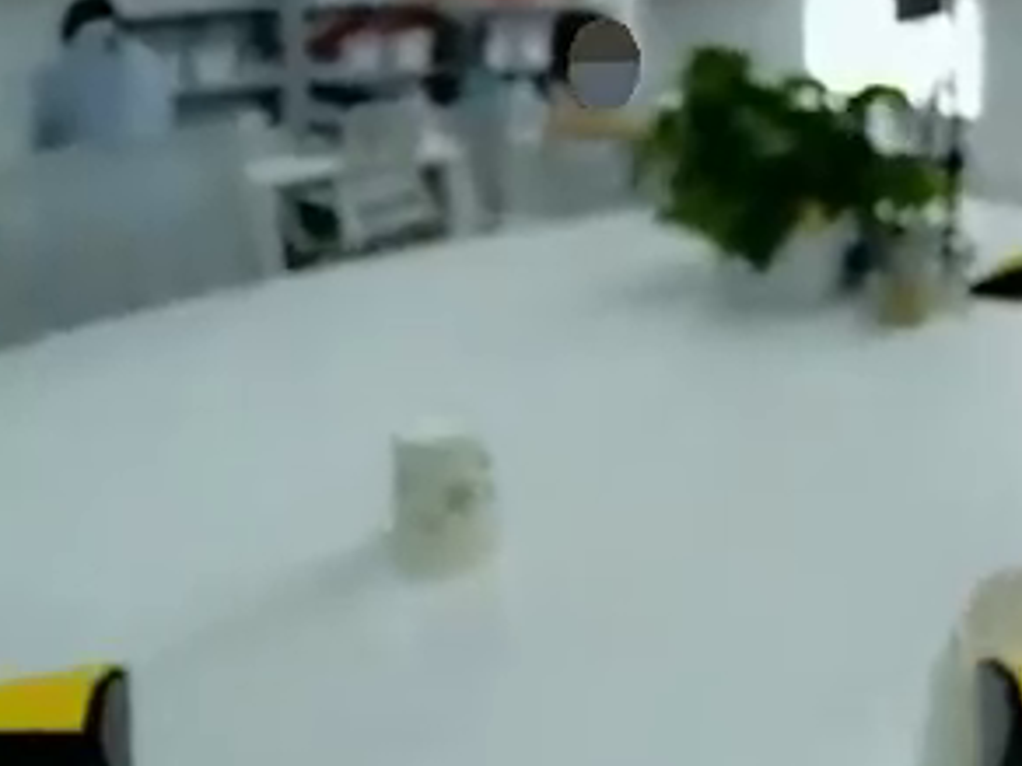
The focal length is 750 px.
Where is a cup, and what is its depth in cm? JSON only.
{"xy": [446, 494], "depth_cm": 39.7}
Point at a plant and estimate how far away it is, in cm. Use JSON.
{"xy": [764, 159], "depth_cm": 73.5}
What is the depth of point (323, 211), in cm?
280.1
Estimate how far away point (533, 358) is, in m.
0.739
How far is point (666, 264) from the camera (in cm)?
109.4
